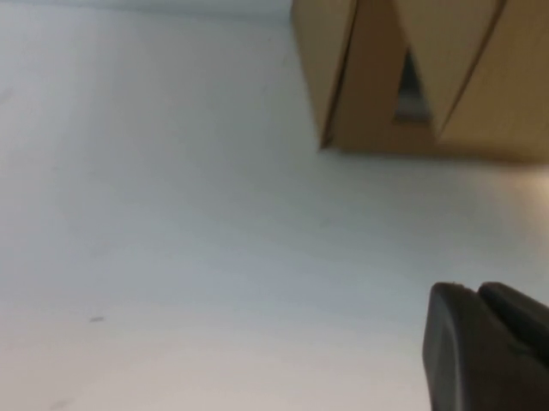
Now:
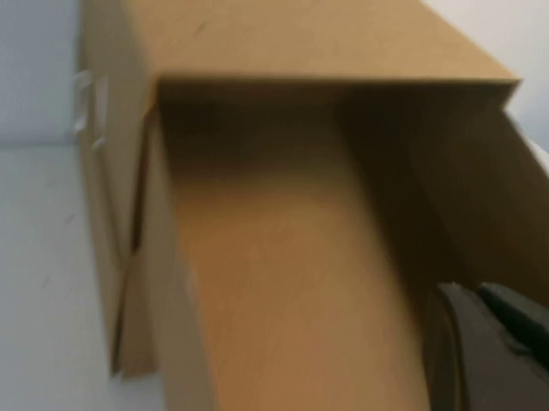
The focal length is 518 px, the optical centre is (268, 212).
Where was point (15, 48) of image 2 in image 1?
out of view
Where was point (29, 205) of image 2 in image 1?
[260, 14]
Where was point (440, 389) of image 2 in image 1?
on the gripper
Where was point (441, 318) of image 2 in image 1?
on the gripper
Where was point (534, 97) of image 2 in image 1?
out of view
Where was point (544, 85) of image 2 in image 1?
out of view
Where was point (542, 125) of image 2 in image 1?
out of view
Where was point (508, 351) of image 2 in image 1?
on the gripper
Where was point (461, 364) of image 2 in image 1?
on the gripper
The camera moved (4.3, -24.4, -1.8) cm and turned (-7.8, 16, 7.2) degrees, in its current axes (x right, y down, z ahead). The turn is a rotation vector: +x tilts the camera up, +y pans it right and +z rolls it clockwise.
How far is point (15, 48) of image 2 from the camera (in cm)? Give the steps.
Match in image 1: out of view, so can't triangulate
Depth by eye ~ 43.8 cm
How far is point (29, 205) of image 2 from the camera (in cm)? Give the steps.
Match in image 1: (260, 14)
Lens distortion: small
Corrected for the turn = (260, 14) rotated by (7.8, -16, -7.2) degrees = (72, -73)
Shift in y = -73 - 205 = -278 px
Pixels from centre = -73 - 212 = -285 px
Depth = (focal length * move down - pixels from centre * move ahead) / shift = (518 * (-24.4) - (-285) * (-1.8)) / (-278) = (-12639.2 - 513) / (-278) = -13152.2 / (-278) = 47.3 cm
